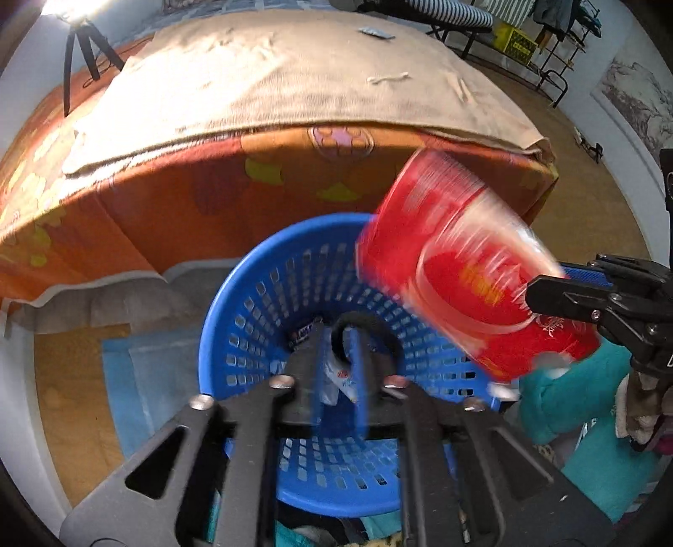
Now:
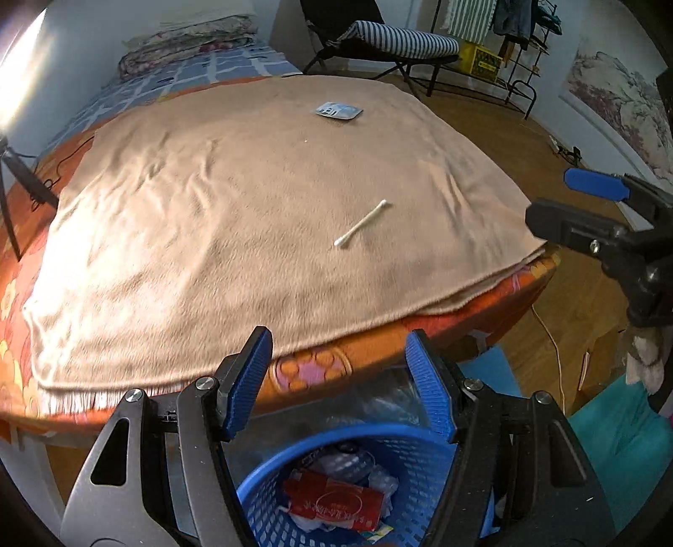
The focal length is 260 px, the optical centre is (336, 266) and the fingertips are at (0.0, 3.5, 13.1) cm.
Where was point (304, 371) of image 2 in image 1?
[336, 134]
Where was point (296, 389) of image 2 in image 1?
[327, 145]
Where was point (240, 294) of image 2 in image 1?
[294, 90]
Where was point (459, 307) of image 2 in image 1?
[461, 140]
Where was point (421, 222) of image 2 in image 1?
[434, 92]
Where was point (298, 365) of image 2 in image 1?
[332, 130]
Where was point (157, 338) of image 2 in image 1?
[222, 107]
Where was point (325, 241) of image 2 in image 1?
[360, 80]
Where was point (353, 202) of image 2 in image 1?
[383, 70]
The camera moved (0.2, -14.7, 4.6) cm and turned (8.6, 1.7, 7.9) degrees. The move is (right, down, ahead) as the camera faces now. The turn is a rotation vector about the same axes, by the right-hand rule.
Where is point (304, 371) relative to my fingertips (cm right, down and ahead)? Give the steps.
In image 1: (336, 134)
Lens distortion: too large to triangulate
Estimated depth ≈ 16.2 cm
Right of the camera ≈ -2.2 cm
Down from the camera ≈ 7.0 cm
From the fingertips = (right, down, depth) − fingertips = (-2.2, 7.0, 16.2) − (0.0, 3.5, 13.1) = (-2.2, 3.5, 3.1) cm
Between the fingers? no
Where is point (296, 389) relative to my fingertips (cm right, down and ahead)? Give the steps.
In image 1: (327, 145)
Lens distortion: too large to triangulate
Estimated depth ≈ 15.7 cm
Right of the camera ≈ -2.7 cm
Down from the camera ≈ 8.2 cm
From the fingertips = (right, down, depth) − fingertips = (-2.7, 8.2, 15.7) − (0.0, 3.5, 13.1) = (-2.7, 4.7, 2.6) cm
Between the fingers? no
